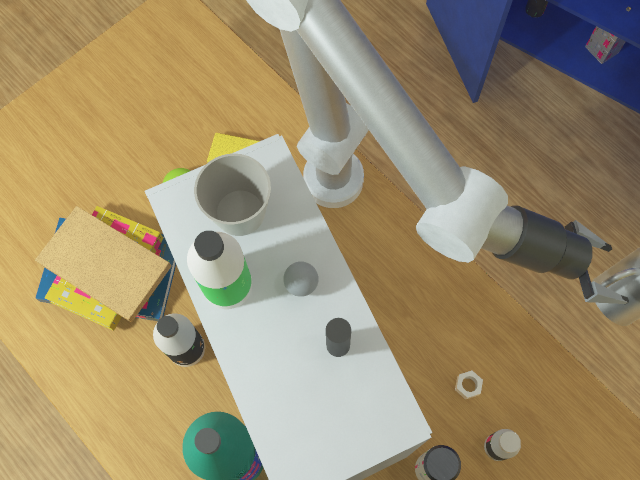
Q: Is the surface at 316,171 nearer the camera than the cup @ 233,193 is?
A: No.
Q: Are the camera and the surface at 185,273 less than 160 cm apart?
A: Yes.
Q: Is the camera more than 40 cm away from the ball @ 300,279?
A: Yes.
Q: How far would I have to move to get from the ball @ 300,279 to the bottle @ 502,445 in a straight line? Tell me briefly.
A: Approximately 44.1 cm.
